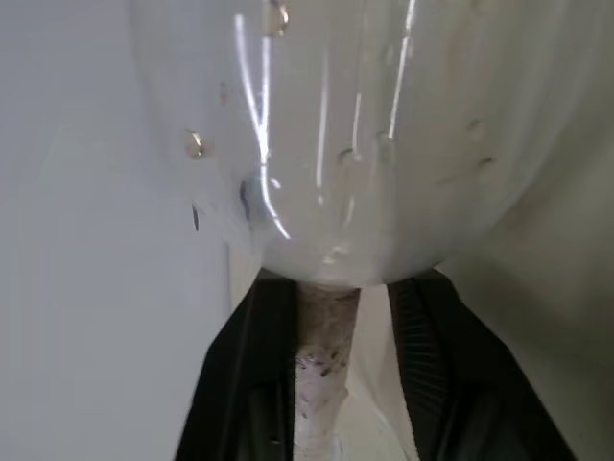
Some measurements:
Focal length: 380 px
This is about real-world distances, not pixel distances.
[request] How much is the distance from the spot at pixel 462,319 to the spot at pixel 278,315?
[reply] 32 mm
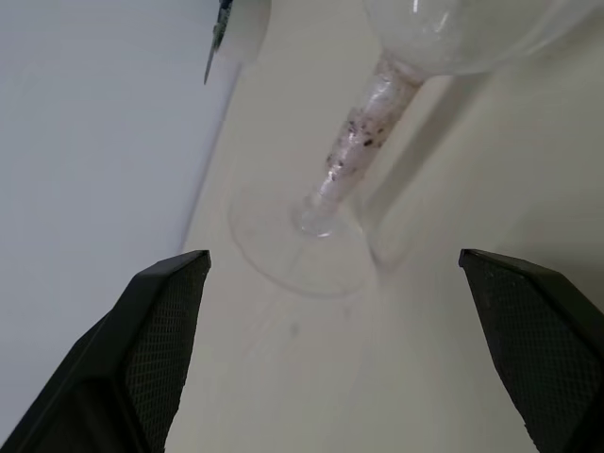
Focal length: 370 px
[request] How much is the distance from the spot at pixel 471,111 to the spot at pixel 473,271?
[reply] 72 mm
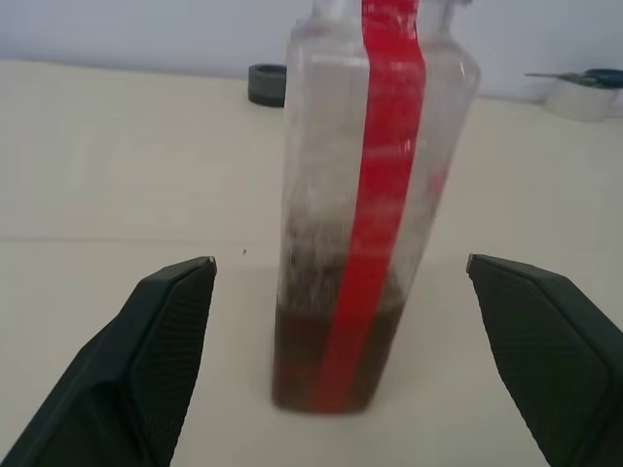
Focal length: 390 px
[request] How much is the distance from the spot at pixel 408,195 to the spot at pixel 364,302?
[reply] 37 mm
